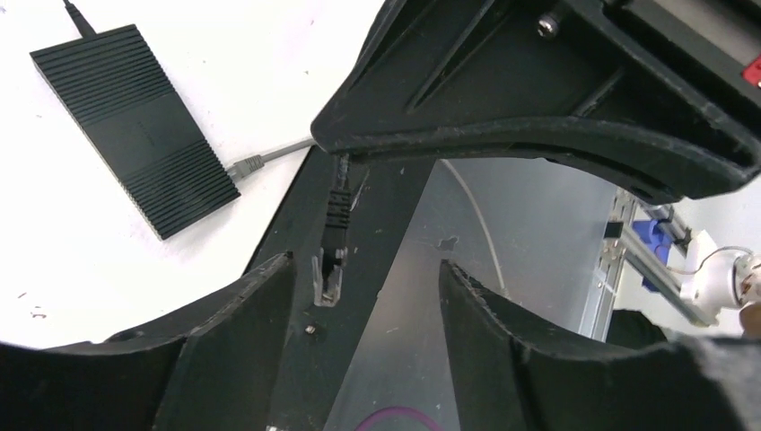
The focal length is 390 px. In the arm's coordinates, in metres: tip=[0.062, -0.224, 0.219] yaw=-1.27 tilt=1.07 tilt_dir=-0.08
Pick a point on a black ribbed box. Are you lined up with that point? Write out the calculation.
Black ribbed box: at (101, 71)
Going straight down, the gripper lands at: (233, 252)
Error right in the picture ≈ -0.096 m
Error up in the picture ≈ 0.121 m
Picture right, in the arm's axes = (cos(yaw), sin(yaw)) = (cos(-1.27), sin(-1.27)) = (0.296, -0.955)
Picture up, in the arm's axes = (-sin(yaw), cos(yaw)) = (0.955, 0.296)
Move = error right × picture right + error up × picture up = -0.096 × (0.296, -0.955) + 0.121 × (0.955, 0.296) = (0.087, 0.127) m
New position = tip + move = (0.062, -0.224) + (0.087, 0.127) = (0.149, -0.097) m
Length of the move = √(0.087² + 0.127²) = 0.154 m
Lined up (within 0.02 m)? 0.154 ≥ 0.02, so no
